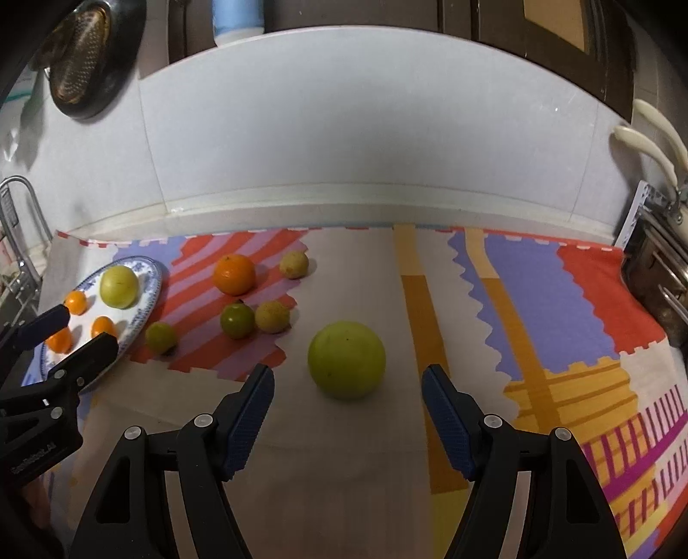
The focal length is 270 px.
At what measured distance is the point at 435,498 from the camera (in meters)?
0.115

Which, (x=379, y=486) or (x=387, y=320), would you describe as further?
(x=387, y=320)

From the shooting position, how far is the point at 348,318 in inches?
8.64

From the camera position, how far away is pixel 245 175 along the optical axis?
0.276m

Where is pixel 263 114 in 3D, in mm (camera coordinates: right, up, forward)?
(-91, 195, 225)

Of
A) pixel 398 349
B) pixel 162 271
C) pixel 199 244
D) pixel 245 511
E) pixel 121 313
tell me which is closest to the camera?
pixel 245 511

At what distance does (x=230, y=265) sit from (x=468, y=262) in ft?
0.818

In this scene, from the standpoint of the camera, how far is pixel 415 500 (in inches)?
4.57

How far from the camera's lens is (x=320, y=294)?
241 millimetres

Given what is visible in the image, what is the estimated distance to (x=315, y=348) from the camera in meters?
0.158

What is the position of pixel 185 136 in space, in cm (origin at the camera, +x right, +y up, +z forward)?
(-19.7, 19.2, 23.2)

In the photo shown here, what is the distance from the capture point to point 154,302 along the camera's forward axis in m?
0.217

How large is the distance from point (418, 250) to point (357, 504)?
0.814ft

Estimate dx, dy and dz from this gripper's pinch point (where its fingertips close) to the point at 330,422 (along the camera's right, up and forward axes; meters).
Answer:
(-0.012, -0.044, 0.027)

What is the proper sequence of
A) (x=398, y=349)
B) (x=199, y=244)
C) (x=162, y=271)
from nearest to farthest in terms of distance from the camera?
1. (x=398, y=349)
2. (x=162, y=271)
3. (x=199, y=244)

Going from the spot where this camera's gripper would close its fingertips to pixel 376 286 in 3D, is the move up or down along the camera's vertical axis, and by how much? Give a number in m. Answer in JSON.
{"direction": "up", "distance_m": 0.045}

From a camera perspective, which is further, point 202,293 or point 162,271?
point 162,271

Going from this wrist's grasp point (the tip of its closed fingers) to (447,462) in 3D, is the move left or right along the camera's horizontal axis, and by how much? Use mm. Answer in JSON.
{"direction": "right", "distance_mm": 60}

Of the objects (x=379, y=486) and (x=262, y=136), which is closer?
(x=379, y=486)

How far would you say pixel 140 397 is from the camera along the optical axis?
0.156 meters

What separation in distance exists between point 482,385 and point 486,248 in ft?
0.596

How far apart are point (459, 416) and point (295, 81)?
300 mm

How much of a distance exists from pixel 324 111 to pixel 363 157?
0.223 ft

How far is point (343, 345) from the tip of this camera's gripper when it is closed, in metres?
0.023

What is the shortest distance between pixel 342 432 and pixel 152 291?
0.794 ft

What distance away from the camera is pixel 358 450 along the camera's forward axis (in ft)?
0.466

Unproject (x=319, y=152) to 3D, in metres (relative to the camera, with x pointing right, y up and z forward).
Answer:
(-0.032, 0.157, 0.259)
